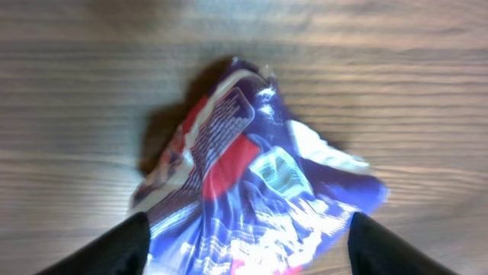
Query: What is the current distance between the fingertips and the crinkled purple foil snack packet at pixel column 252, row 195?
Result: approx. 2.9 centimeters
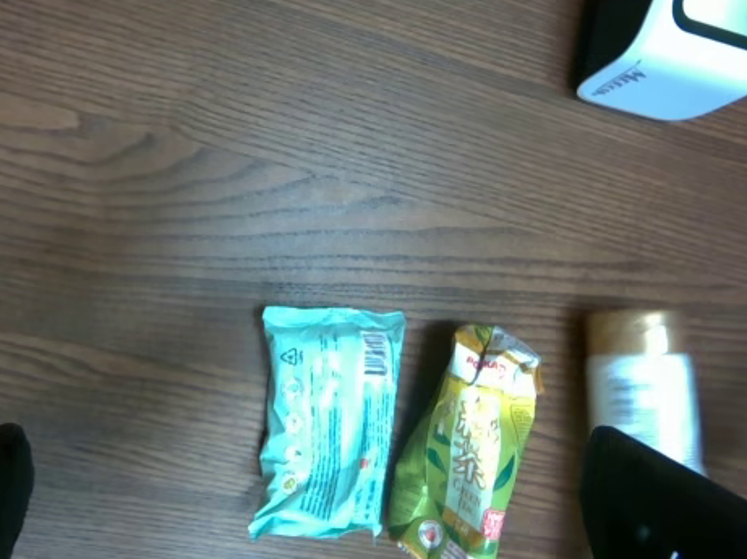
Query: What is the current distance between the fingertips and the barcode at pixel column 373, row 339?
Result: approx. 20.5 centimeters
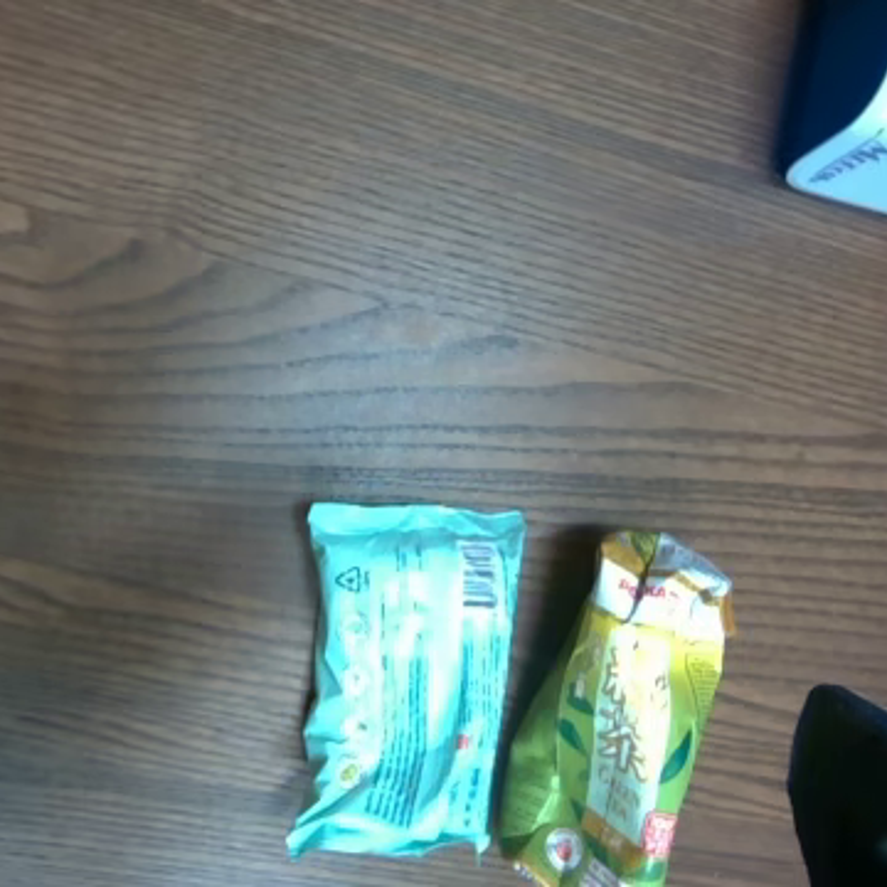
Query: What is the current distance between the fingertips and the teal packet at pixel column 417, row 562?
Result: approx. 19.6 centimeters
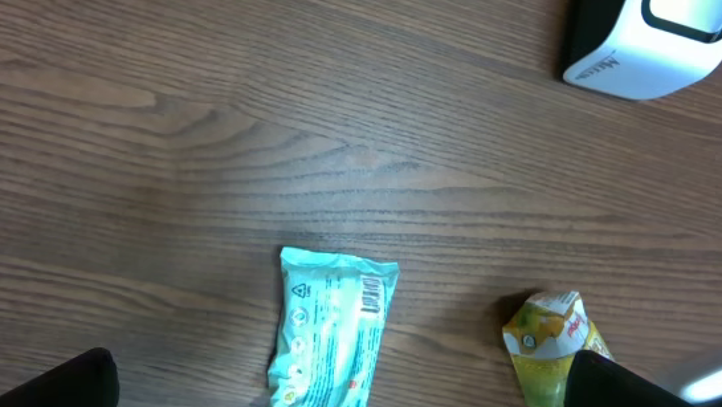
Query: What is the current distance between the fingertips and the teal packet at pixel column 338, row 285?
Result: approx. 19.2 centimeters
